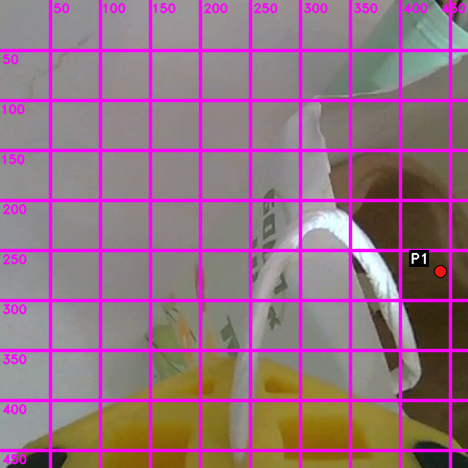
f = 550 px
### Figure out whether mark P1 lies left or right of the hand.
right

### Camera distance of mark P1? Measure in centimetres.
21

